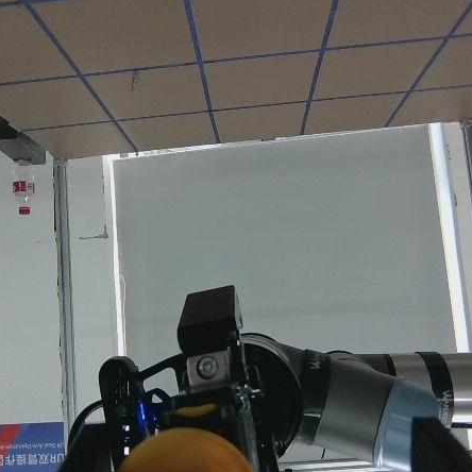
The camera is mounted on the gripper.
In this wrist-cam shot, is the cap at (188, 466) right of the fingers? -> no
